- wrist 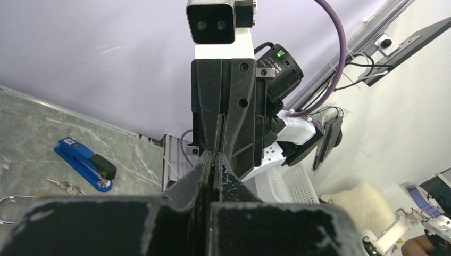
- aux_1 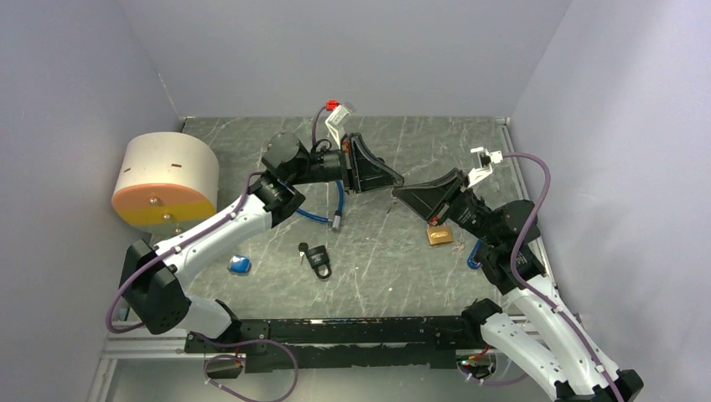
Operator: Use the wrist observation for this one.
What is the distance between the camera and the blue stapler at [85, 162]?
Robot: 49.9 centimetres
